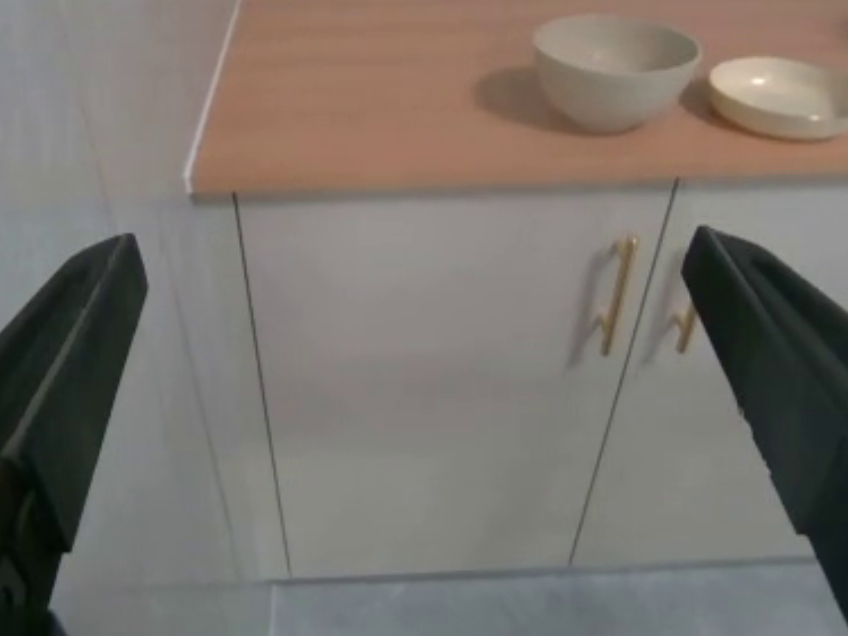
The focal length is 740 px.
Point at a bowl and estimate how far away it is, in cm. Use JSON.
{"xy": [616, 87], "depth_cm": 59.7}
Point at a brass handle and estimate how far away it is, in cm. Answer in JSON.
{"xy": [625, 245], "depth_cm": 66.6}
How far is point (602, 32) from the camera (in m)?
0.70
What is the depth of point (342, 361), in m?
0.74
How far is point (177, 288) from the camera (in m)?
0.55
